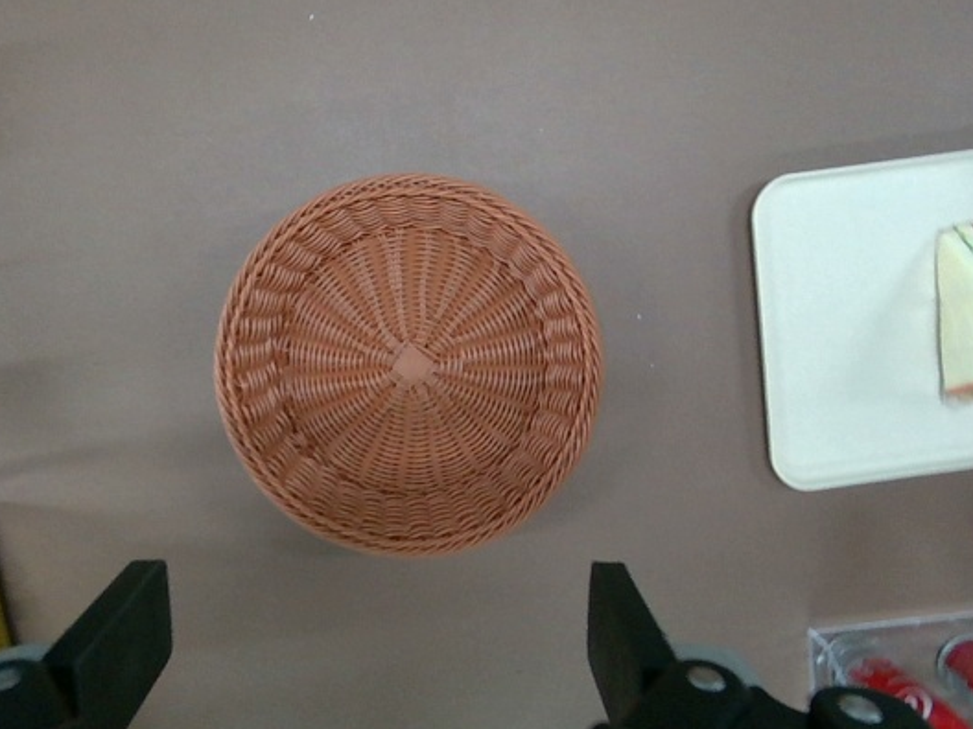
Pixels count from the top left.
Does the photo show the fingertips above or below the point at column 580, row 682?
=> above
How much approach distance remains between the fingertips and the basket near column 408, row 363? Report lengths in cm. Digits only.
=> 41.7
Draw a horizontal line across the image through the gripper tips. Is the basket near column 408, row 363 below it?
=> no
